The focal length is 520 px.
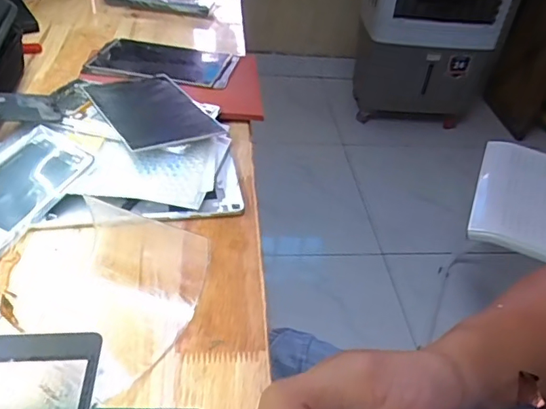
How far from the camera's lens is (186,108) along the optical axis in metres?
0.641

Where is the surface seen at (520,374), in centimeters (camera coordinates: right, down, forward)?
(12.3, 8.5, 25.7)

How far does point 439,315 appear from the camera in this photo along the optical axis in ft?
4.614

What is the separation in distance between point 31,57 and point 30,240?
1.204 ft

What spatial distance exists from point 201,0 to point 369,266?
0.829m

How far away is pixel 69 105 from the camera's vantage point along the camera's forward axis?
0.603 meters

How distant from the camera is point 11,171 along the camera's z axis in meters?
0.505

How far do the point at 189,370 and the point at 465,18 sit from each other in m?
1.419

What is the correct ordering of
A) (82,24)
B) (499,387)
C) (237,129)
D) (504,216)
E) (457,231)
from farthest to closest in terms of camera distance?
(457,231), (504,216), (82,24), (237,129), (499,387)

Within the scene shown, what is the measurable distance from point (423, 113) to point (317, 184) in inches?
20.14

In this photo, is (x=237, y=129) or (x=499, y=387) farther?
(x=237, y=129)

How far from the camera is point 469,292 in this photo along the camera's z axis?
4.704 ft

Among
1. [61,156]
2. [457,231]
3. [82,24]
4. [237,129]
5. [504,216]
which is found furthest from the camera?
[457,231]

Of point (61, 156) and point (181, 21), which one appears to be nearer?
point (61, 156)

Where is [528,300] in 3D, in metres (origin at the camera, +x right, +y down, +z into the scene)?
(0.159, 0.060, 0.321)

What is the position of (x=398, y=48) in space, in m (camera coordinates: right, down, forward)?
(0.398, -0.497, 1.643)

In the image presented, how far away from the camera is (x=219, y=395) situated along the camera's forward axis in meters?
0.374

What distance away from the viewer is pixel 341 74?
83.56 inches

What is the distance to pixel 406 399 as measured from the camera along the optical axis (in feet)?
0.635

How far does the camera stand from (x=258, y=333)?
1.368 ft

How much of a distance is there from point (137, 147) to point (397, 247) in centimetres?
120.5

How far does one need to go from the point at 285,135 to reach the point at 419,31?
22.77 inches

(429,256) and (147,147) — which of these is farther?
(429,256)
